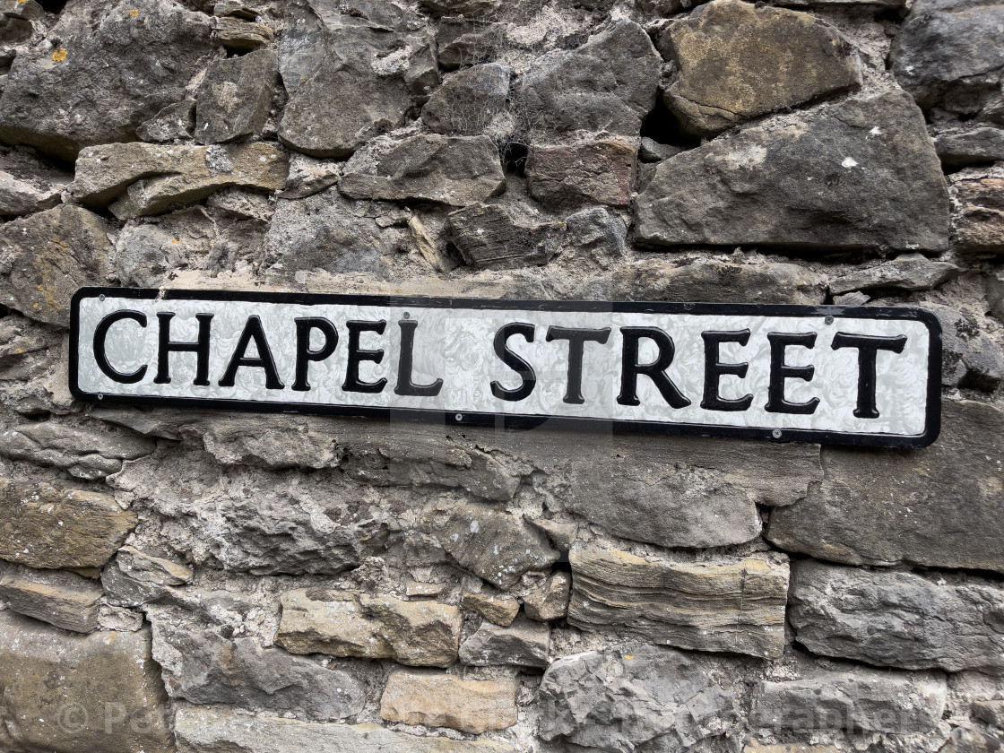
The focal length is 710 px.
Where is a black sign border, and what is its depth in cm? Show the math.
Pixel: (521, 419)
Opposite edges: (69, 341), (937, 384)
Size in the image = √((937 - 69)² + (384 - 341)²) = 869 px
True size ≈ 97.6 cm
Depth = focal length · true size / size in the image = 710 · 97.6 / 869 = 79.7 cm
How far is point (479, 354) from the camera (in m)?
0.810
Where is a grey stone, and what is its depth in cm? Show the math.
Pixel: (806, 183)
Opposite edges: (635, 203), (939, 168)
Size in the image = √((939 - 635)² + (203 - 168)²) = 306 px
True size ≈ 33.6 cm
Depth = focal length · true size / size in the image = 710 · 33.6 / 306 = 78.0 cm
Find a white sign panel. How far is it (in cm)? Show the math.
Pixel: (522, 360)
Opposite edges: (76, 342), (938, 378)
Size in the image = √((938 - 76)² + (378 - 342)²) = 863 px
True size ≈ 97.6 cm
Depth = focal length · true size / size in the image = 710 · 97.6 / 863 = 80.3 cm
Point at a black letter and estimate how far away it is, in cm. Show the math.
Pixel: (868, 366)
Opposite edges: (864, 418), (869, 334)
Size in the image = √((869 - 864)² + (418 - 334)²) = 84 px
True size ≈ 8.8 cm
Depth = focal length · true size / size in the image = 710 · 8.8 / 84 = 74.4 cm
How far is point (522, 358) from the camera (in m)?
0.800
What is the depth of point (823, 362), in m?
0.748
